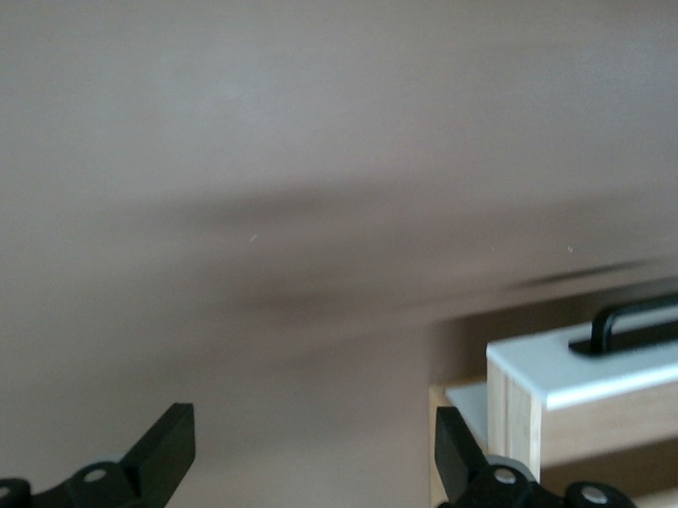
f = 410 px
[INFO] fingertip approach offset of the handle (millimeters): 166
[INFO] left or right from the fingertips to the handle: right
